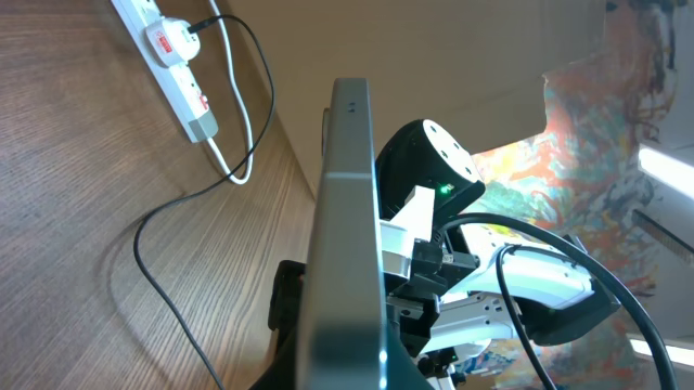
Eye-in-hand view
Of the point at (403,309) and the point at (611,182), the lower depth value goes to the point at (403,309).
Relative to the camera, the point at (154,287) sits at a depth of 341mm.
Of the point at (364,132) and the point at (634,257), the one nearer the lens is the point at (364,132).
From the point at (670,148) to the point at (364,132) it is 3461mm.
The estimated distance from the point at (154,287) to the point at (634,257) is 3867mm.
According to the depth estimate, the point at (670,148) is 2582mm from the camera.
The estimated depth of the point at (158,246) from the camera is 363mm.
